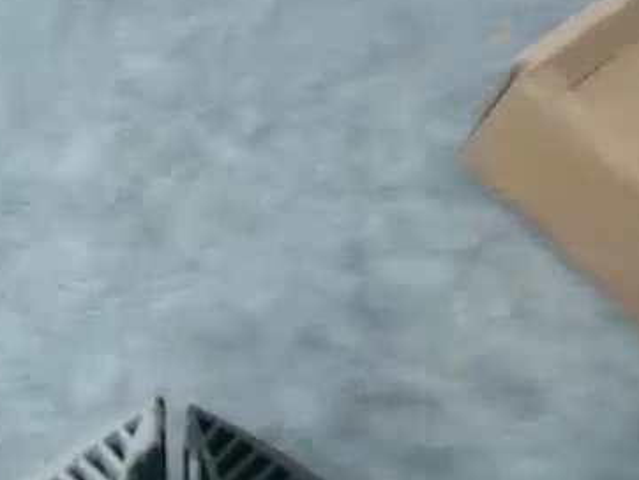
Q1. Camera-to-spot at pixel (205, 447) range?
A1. From where the picture was taken, the spot at pixel (205, 447) is about 11.7 cm away.

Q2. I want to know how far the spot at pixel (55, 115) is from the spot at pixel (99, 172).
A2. Going straight from the spot at pixel (55, 115) to the spot at pixel (99, 172) covers 2.1 cm.

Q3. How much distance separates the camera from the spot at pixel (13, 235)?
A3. The estimated depth of the spot at pixel (13, 235) from the camera is 19.0 cm.

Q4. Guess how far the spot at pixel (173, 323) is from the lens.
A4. The spot at pixel (173, 323) lies at roughly 19.1 cm from the camera.

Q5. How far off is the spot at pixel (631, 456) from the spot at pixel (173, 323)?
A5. The actual distance between the spot at pixel (173, 323) and the spot at pixel (631, 456) is close to 11.8 cm.

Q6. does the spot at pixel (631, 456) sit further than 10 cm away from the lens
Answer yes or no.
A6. yes

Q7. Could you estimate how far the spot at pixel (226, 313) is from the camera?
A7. Along the camera's viewing axis, the spot at pixel (226, 313) is 19.6 cm out.

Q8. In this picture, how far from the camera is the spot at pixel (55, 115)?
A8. The spot at pixel (55, 115) has a depth from the camera of 20.9 cm.

